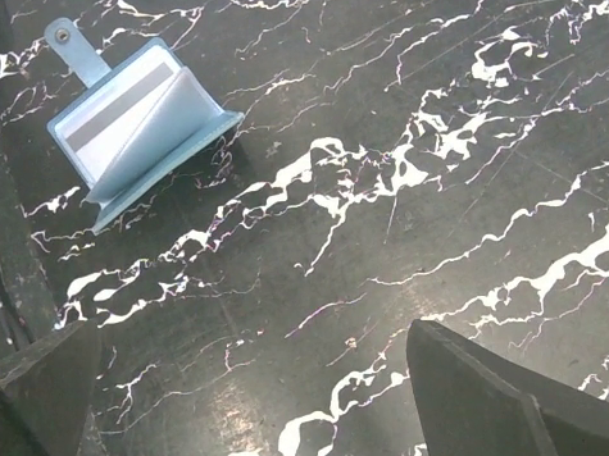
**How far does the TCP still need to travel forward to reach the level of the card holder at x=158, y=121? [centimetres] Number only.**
19.2

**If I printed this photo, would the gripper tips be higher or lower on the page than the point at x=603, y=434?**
higher

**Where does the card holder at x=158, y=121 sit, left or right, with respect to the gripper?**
left

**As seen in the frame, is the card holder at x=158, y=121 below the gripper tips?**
no

